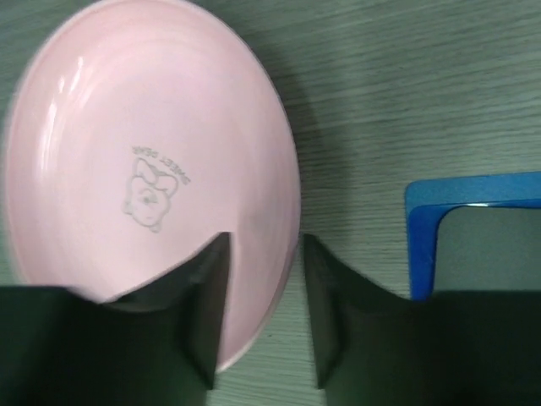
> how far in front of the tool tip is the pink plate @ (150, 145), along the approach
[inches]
about 2.2 in
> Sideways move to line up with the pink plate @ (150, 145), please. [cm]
6.3 cm to the left
